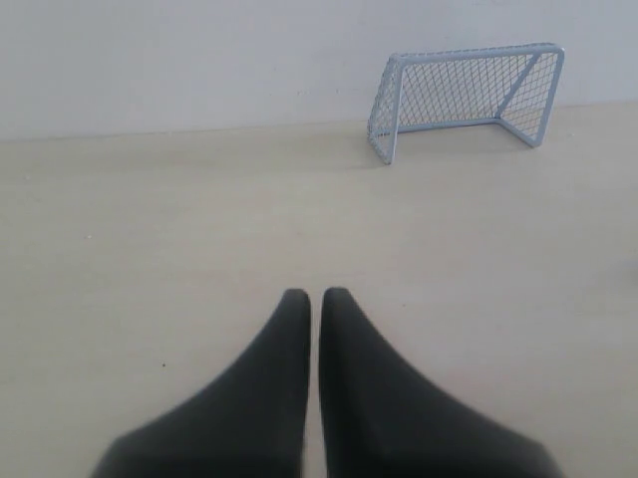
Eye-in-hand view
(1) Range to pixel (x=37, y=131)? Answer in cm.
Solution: Roughly 66.8 cm
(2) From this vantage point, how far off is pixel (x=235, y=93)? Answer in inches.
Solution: Roughly 26.5 in
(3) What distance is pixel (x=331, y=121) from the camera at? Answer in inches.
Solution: Roughly 28.2 in
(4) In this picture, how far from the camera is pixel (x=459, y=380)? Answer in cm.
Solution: Roughly 32.7 cm
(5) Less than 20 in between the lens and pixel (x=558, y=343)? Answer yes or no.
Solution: Yes
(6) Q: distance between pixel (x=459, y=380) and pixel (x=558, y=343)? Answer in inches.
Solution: Roughly 3.3 in
